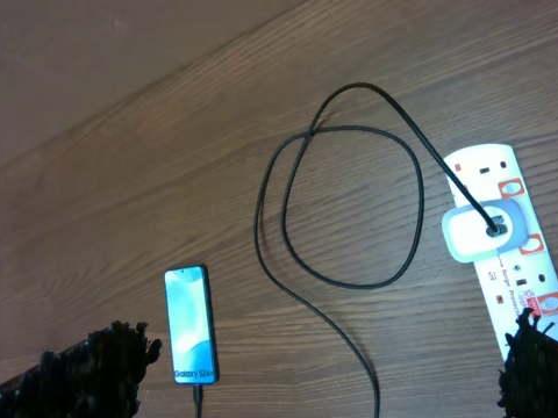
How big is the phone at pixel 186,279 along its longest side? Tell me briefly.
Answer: Taking its longest dimension, the phone at pixel 186,279 measures about 157 mm.
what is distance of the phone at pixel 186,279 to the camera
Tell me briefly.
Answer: The camera is separated from the phone at pixel 186,279 by 529 mm.
